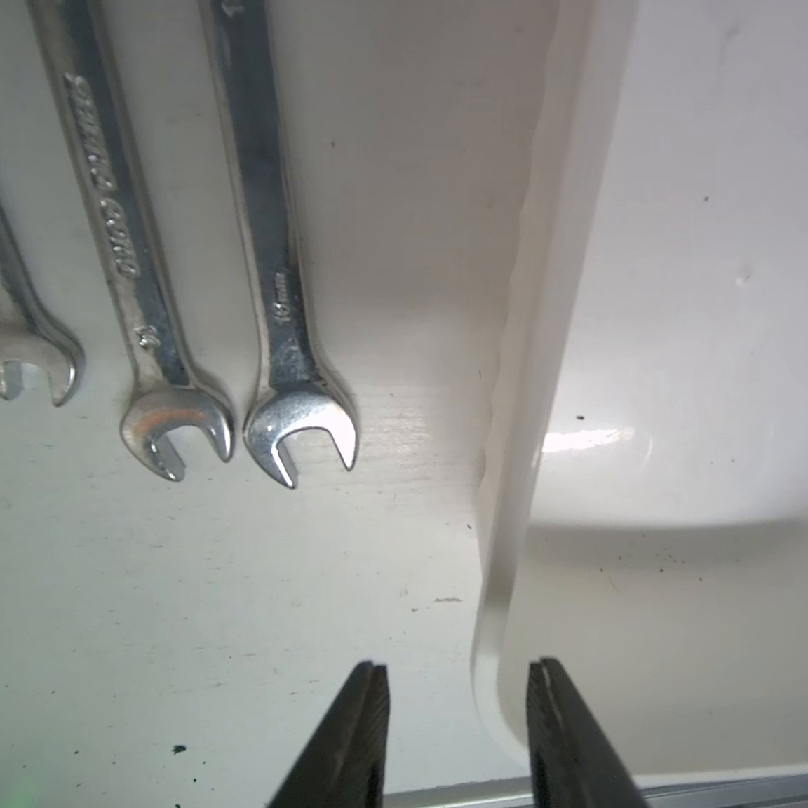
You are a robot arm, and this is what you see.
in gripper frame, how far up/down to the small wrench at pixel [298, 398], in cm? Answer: 2.9 cm up
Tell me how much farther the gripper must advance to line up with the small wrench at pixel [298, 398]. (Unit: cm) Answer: 6.4 cm
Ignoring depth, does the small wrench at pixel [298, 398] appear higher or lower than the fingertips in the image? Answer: higher
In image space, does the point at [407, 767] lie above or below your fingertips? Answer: below
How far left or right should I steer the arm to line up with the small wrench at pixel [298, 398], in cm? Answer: 4.9 cm to the left
